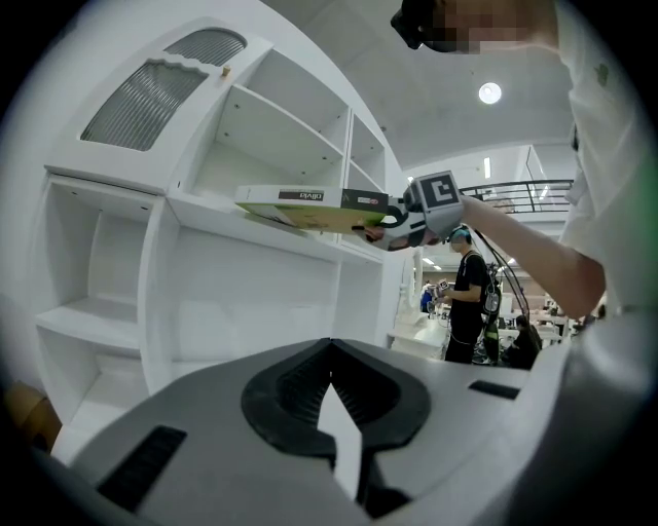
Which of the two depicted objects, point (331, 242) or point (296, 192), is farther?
point (331, 242)

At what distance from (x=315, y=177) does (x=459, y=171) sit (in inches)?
219.59

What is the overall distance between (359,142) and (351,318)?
89.8cm

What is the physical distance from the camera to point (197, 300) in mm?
386

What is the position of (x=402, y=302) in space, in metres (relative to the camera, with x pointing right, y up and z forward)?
(0.713, -0.388, 1.408)

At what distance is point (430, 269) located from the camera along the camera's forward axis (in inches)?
200.84

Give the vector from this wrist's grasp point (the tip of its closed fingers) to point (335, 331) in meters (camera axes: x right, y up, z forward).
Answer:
(0.024, -0.300, 0.650)

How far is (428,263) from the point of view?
494.1 centimetres

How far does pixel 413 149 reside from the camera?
388.6 cm

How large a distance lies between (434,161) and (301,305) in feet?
18.715

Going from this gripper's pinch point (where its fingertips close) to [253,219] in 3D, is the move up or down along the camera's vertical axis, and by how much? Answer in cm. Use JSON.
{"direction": "up", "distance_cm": 14.0}

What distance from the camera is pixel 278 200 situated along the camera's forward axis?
0.706 ft

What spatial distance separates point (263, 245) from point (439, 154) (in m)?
5.752

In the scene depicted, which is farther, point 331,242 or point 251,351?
point 251,351

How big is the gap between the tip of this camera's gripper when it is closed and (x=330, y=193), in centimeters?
17.9

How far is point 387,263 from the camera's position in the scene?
46.55 inches

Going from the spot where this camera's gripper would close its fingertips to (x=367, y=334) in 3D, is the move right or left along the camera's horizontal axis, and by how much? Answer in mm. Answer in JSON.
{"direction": "right", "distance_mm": 158}

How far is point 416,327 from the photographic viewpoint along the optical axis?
4.316 ft

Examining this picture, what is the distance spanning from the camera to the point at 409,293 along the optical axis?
143.7 centimetres

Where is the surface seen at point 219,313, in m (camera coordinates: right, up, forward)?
(-0.357, -0.167, 0.431)

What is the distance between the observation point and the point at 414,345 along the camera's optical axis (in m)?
1.108

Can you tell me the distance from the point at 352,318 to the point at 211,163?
2.734ft

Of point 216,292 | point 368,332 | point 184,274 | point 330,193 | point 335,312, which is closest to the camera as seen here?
point 330,193

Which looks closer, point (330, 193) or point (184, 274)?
point (330, 193)

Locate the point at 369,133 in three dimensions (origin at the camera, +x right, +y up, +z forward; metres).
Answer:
(0.196, 0.634, 0.614)

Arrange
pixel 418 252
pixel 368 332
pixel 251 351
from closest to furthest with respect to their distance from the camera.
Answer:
pixel 251 351
pixel 368 332
pixel 418 252

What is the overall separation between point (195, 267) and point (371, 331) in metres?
0.687
